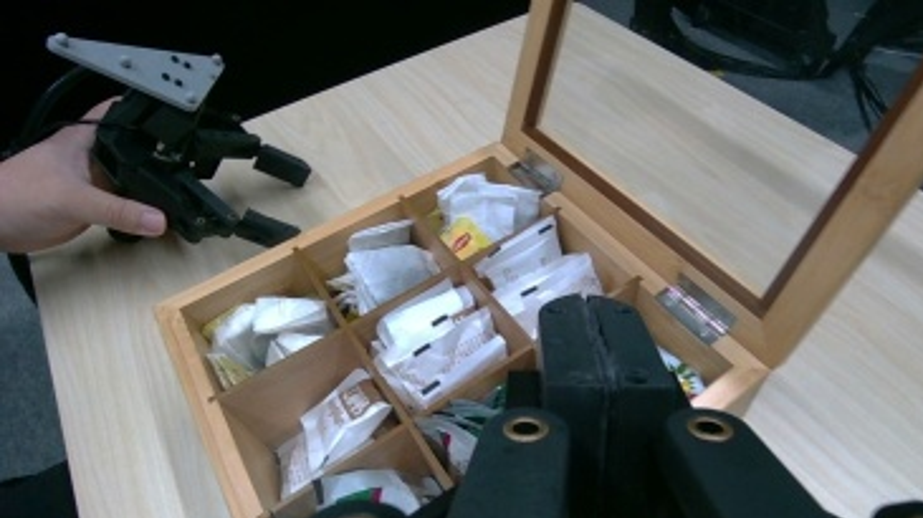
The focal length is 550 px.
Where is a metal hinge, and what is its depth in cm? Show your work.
Location: (709, 322)
Edges: (672, 287), (724, 334)
Span in the image = sqrt((724 - 672)**2 + (334 - 287)**2) = 70 px
Real span ~ 3.6 cm
Distance from the camera = focal length * real span / span in the image = 550 * 3.6 / 70 = 28.3 cm
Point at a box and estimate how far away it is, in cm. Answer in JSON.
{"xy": [732, 291], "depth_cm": 26.5}
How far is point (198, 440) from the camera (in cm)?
32.7
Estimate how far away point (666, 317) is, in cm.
28.6
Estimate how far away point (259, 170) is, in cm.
48.4
